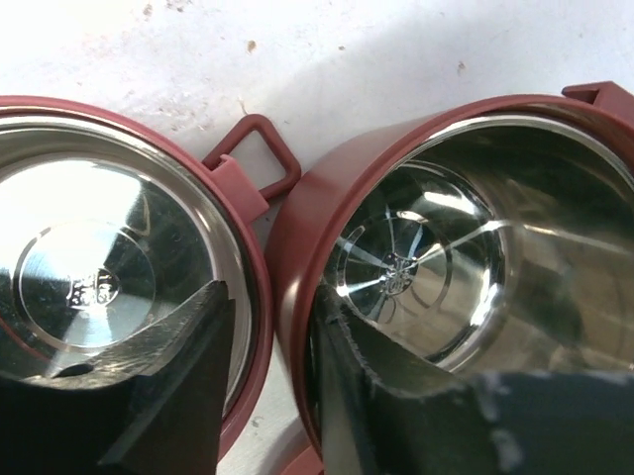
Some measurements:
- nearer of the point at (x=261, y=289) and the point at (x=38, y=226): The point at (x=261, y=289).
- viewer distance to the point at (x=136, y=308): 0.180 meters.
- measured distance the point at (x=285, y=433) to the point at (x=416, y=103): 0.185 meters.
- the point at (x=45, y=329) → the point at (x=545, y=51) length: 0.278 meters.
